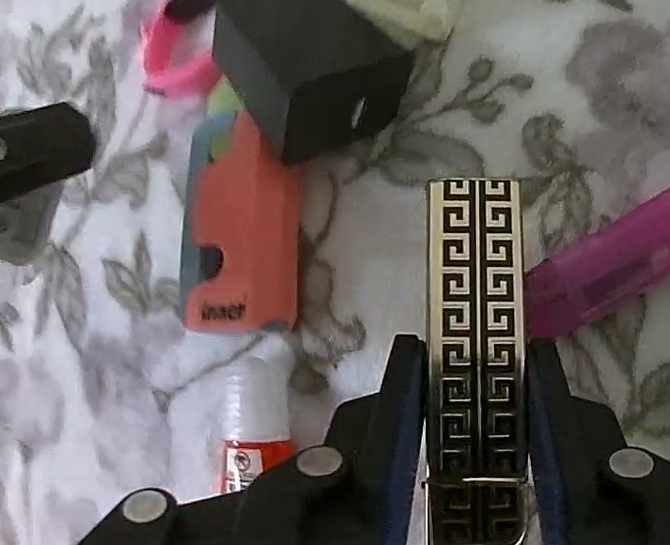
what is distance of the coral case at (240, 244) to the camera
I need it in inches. about 6.6 inches
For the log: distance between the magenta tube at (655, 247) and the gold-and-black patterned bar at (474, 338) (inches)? about 2.1 inches
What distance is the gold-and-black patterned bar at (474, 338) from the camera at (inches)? about 4.5 inches
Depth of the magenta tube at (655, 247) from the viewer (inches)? about 4.9 inches
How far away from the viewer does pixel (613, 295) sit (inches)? about 5.1 inches
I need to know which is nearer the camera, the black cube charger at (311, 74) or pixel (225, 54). the black cube charger at (311, 74)
